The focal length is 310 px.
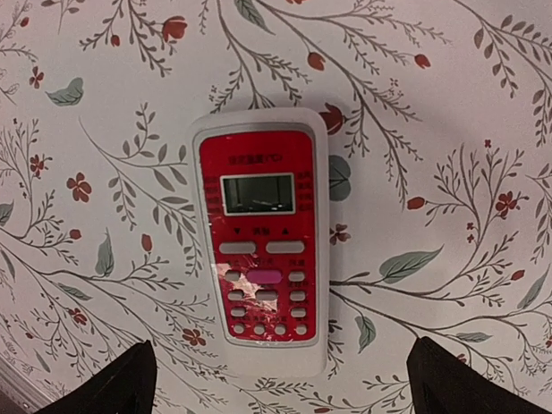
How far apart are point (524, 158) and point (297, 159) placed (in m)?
0.11

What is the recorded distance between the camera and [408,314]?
0.472 feet

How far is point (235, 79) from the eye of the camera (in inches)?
4.56

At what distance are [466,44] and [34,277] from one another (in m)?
0.29

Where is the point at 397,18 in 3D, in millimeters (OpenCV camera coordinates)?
(49, -77, 101)

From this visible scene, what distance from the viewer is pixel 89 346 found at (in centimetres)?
17.9

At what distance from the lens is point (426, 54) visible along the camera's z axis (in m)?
0.10

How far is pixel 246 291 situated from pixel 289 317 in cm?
2.3

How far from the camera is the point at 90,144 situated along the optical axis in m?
0.13

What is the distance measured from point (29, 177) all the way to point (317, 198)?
0.538ft

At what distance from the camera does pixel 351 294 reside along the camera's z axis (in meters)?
0.14

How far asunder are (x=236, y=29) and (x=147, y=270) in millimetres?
125

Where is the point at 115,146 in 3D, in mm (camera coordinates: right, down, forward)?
(-76, -29, 129)

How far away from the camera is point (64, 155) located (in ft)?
0.44

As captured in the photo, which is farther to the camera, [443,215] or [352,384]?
[352,384]

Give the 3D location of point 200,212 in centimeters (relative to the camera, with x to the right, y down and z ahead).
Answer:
(-3.0, 0.2, 11.9)

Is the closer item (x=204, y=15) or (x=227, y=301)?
(x=204, y=15)

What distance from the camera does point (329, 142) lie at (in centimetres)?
12.1

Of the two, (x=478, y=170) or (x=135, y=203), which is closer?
(x=478, y=170)

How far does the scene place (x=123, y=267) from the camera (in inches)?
5.94

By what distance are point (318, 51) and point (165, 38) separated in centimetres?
6.5
